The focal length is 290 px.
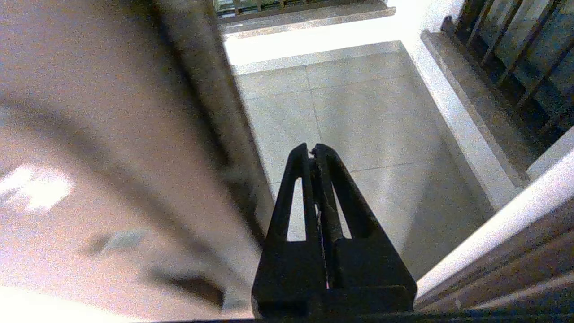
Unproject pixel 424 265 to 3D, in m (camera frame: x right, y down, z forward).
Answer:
(0.532, 0.397, 1.111)

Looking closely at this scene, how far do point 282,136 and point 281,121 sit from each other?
0.402ft

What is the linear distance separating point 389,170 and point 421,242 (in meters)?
0.36

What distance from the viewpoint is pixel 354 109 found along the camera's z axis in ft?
5.02

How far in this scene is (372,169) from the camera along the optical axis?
138.9cm

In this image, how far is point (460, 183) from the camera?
1.26m

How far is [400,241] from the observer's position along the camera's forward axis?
1.18 metres

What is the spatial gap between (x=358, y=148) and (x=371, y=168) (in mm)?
133

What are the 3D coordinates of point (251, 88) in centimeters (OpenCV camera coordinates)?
(-22.4, -45.4, 175.1)

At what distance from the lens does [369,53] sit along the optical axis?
66.54 inches

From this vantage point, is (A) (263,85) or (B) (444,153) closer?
(B) (444,153)

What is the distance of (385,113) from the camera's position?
4.834 feet

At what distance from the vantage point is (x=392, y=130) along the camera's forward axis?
1.46 metres

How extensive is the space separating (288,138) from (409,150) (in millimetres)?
608

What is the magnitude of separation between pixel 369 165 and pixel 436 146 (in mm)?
328

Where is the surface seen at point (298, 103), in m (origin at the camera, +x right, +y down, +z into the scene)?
(0.059, -0.344, 1.658)

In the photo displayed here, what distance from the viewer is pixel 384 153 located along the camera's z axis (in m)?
1.42

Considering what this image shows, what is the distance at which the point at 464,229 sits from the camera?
116.3cm

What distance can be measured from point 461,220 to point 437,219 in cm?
9.6
